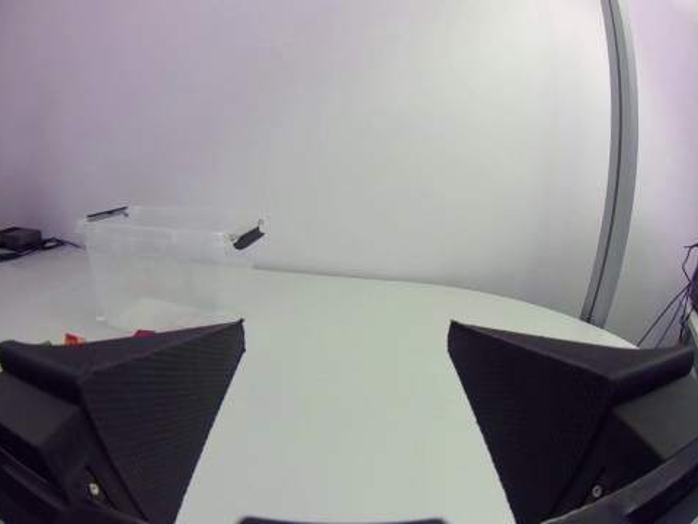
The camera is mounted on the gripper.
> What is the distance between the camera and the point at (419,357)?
47.0 cm
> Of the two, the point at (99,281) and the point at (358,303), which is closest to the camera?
the point at (99,281)
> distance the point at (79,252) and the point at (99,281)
60.0 cm
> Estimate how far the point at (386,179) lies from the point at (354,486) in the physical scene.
65.2 cm
